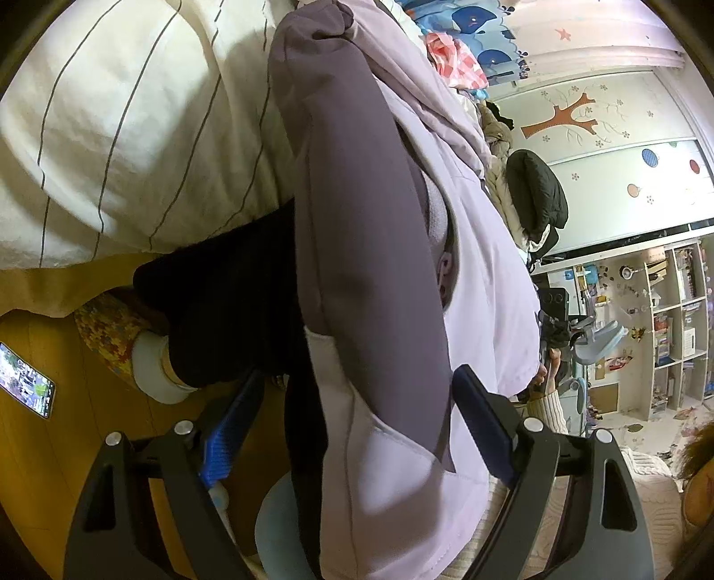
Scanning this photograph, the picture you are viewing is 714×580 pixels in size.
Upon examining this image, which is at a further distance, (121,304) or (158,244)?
(121,304)

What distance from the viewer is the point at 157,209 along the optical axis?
143mm

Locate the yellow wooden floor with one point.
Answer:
[41, 445]

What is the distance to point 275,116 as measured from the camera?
14.8 cm

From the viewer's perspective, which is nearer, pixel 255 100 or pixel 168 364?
pixel 255 100

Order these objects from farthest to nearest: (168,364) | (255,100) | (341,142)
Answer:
(168,364)
(255,100)
(341,142)

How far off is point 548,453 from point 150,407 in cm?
49.5

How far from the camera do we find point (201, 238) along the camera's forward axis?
0.643ft

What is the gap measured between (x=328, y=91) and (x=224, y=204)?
0.127 m

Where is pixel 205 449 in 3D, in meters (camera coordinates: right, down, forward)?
(-0.045, 0.044, 0.063)

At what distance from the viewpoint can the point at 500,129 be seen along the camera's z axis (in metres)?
0.986

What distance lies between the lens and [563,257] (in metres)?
1.387

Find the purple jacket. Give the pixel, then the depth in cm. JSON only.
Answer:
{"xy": [370, 276], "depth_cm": 7.8}

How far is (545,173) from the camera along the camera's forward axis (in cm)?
66.1

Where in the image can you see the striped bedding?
[124,133]

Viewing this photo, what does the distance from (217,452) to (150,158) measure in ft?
0.502

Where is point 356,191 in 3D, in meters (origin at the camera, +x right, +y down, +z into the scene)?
(0.000, -0.032, 0.078)

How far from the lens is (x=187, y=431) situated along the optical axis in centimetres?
6.7

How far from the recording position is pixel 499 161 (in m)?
0.779

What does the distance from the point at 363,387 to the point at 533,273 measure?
1.833 meters
